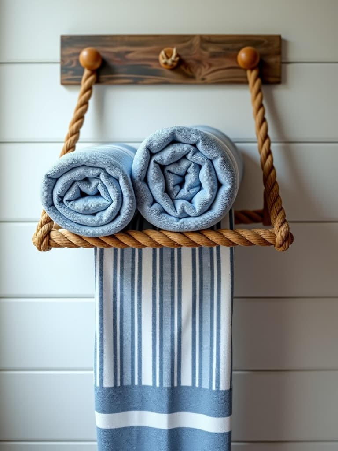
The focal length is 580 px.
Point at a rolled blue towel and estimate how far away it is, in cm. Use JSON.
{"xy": [186, 177], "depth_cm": 102.1}
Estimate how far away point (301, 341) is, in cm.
128.6
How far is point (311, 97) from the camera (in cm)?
125.9
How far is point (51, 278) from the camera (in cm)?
129.5
